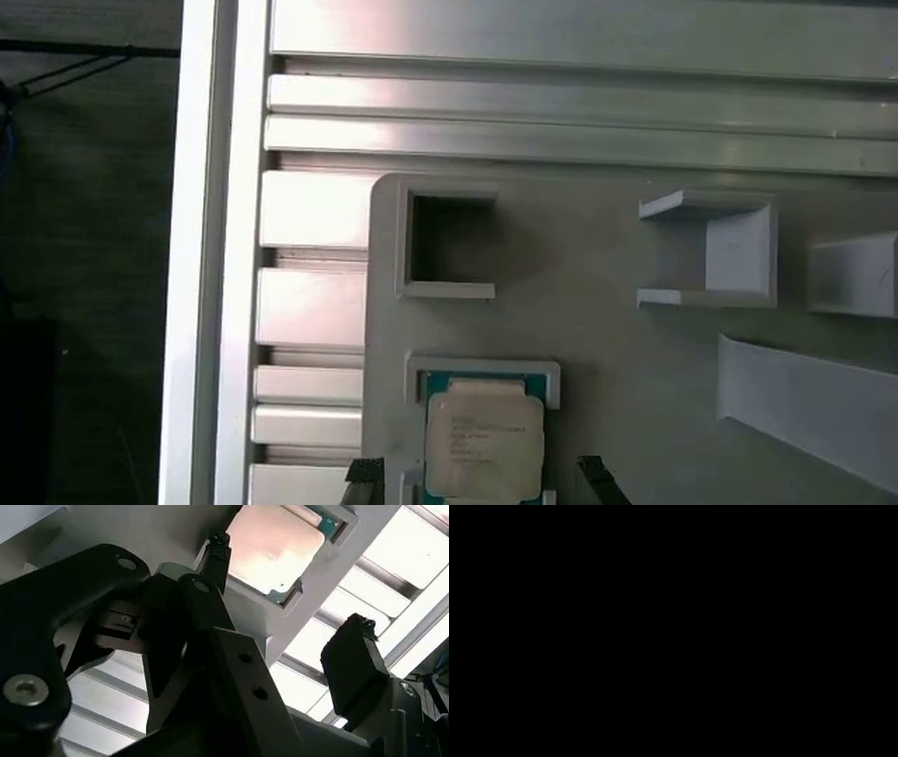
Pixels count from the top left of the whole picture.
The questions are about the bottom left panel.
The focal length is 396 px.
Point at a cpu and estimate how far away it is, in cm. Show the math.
Position in the image: (272, 540)
Edge pixels: (230, 523), (303, 570)
Size in pixels = √((303 − 230)² + (570 − 523)²) = 87 px
Real size ≈ 4.3 cm
Distance from the camera = focal length × real size ÷ size in pixels = 396 × 4.3 ÷ 87 = 19.6 cm
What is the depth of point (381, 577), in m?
0.23
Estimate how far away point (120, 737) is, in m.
0.30
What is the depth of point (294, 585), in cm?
21.1
